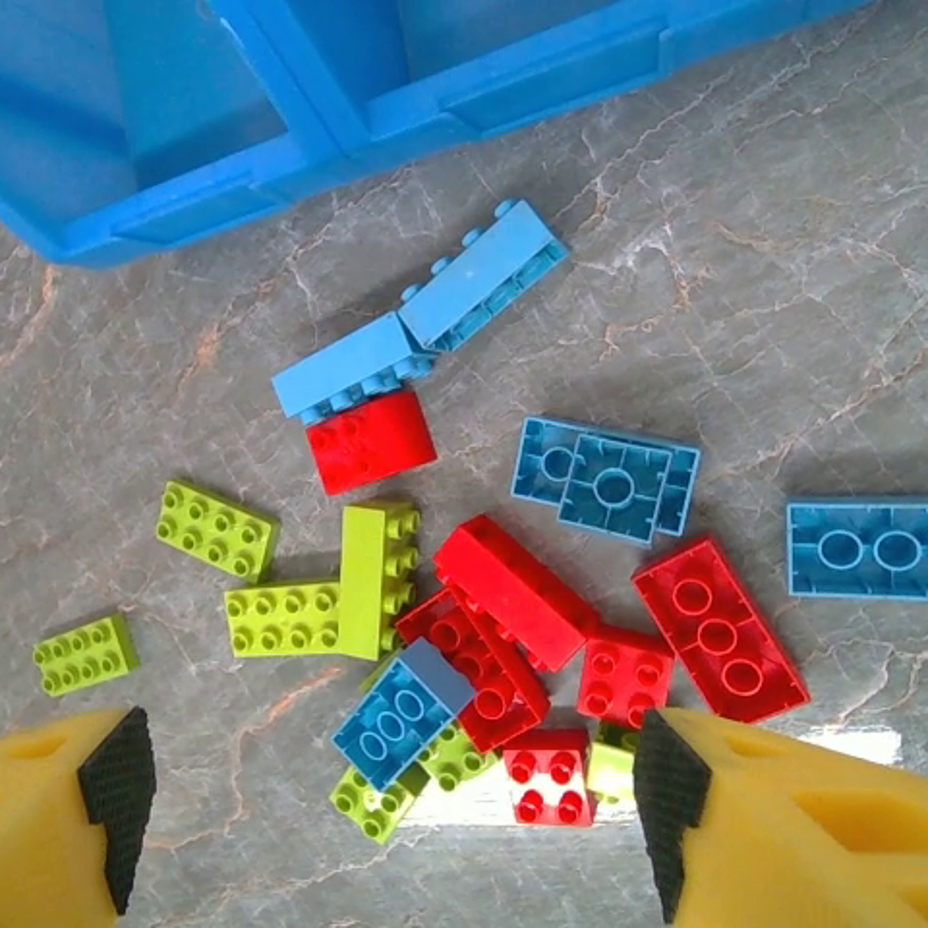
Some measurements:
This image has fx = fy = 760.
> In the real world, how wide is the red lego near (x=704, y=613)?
approx. 32mm
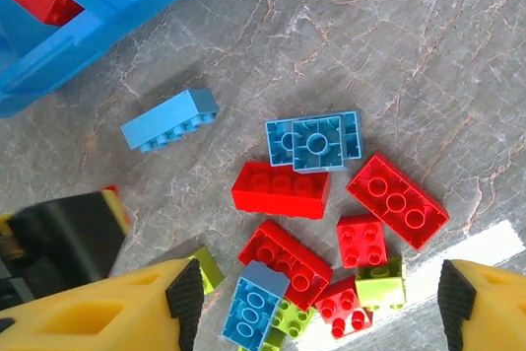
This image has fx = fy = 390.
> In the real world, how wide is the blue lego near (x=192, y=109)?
approx. 27mm
